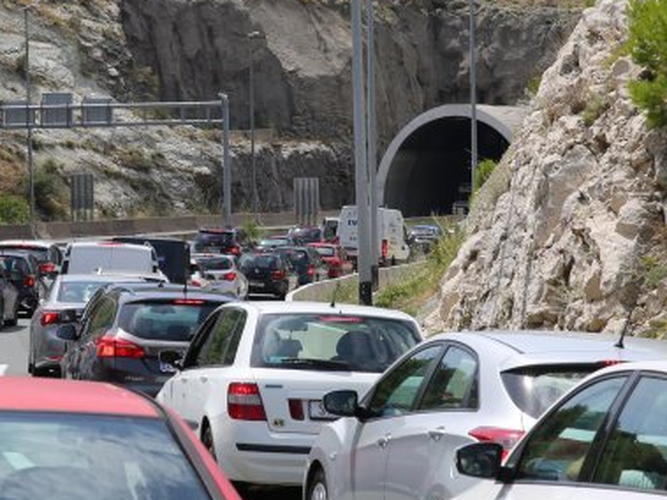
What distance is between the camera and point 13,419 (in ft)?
16.4

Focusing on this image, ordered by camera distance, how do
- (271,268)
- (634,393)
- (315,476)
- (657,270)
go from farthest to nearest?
(271,268), (657,270), (315,476), (634,393)

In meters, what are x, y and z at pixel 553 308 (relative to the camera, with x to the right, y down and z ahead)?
(2.77, 0.74, 25.36)

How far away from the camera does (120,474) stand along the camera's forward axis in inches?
191

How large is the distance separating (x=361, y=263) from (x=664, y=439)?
3115cm

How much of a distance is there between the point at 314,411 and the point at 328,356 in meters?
0.54

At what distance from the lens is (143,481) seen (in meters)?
4.85

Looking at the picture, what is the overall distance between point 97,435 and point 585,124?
22616mm

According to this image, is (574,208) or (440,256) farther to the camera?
(440,256)

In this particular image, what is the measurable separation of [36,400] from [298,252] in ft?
192

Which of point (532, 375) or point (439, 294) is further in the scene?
point (439, 294)

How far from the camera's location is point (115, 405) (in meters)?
5.27

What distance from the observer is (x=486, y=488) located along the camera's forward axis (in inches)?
324

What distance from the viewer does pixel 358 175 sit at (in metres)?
39.3

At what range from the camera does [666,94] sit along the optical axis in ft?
77.0

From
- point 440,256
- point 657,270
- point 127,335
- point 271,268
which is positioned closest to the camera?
point 127,335

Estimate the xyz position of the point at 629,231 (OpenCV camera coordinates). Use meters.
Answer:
(3.51, -0.22, 23.87)

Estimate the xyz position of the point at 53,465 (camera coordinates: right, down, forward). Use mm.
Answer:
(-676, 521, 4824)

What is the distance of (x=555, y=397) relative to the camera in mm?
10062

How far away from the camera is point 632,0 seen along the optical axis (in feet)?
80.4

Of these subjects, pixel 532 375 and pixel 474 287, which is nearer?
pixel 532 375

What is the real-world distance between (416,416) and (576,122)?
56.2ft

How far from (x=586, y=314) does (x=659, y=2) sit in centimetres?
379
